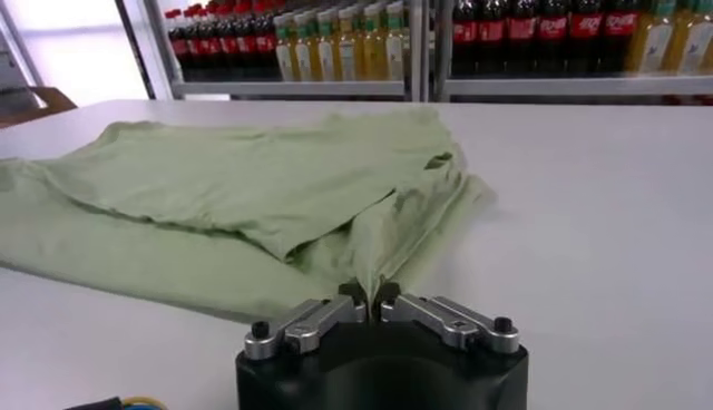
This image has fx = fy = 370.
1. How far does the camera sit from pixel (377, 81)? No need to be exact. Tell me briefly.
Maybe 108 centimetres.
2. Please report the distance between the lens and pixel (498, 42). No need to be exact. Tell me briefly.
95 centimetres.
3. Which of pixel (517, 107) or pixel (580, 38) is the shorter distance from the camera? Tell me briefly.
Pixel (517, 107) is nearer.
